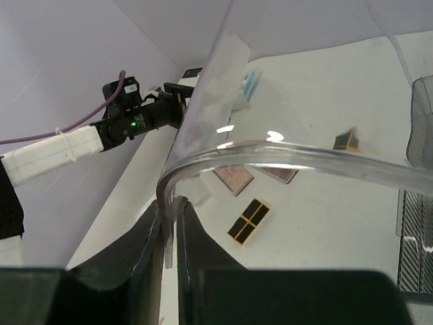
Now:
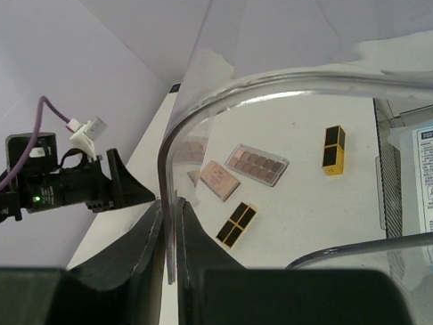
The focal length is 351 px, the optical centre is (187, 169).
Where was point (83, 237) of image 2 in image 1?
[92, 222]
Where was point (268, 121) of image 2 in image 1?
[285, 114]
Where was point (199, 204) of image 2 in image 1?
[210, 197]
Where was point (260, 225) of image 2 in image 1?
[273, 224]
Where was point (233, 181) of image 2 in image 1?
[247, 175]
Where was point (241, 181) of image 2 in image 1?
[255, 176]
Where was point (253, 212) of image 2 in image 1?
[266, 209]
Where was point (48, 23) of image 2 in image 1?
[60, 4]
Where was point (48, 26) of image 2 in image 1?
[60, 7]
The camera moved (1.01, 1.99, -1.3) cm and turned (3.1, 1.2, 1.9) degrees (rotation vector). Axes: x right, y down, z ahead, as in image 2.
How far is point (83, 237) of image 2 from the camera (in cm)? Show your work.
In image 1: (92, 222)
Lens distortion: small
Without the rotation = (92, 222) rotated by (-3.1, -1.2, -1.9) degrees = (85, 245)
Shift in y = 245 - 237 = 8 px, too small to triangulate
Estimated depth: about 95.7 cm
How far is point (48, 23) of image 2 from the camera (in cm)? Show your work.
In image 1: (60, 4)
Lens distortion: small
Without the rotation = (60, 4) rotated by (-3.1, -1.2, -1.9) degrees = (50, 30)
Shift in y = 30 - 23 = 7 px, too small to triangulate
Estimated depth: about 86.7 cm
